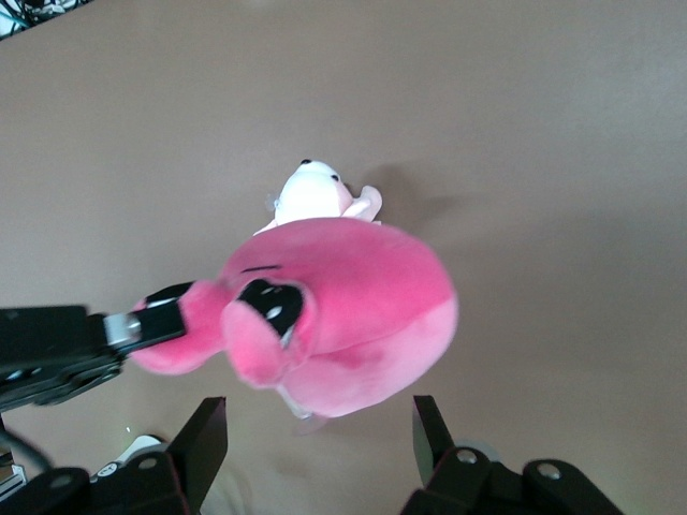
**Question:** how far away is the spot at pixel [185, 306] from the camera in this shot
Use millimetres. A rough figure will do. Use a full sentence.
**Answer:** From the lens, the spot at pixel [185, 306] is about 293 millimetres away.

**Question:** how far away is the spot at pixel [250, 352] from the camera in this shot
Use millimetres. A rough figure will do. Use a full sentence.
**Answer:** From the lens, the spot at pixel [250, 352] is about 216 millimetres away.

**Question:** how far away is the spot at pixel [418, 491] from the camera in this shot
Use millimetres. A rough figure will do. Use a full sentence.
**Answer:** From the lens, the spot at pixel [418, 491] is about 90 millimetres away.

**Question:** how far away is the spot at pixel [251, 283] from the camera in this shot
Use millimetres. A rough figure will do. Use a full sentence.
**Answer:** From the lens, the spot at pixel [251, 283] is about 240 millimetres away.

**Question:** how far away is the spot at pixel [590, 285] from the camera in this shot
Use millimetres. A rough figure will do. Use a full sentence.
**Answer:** From the lens, the spot at pixel [590, 285] is about 554 millimetres away.

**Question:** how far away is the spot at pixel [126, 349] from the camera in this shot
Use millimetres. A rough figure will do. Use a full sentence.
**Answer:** From the lens, the spot at pixel [126, 349] is about 279 millimetres away.

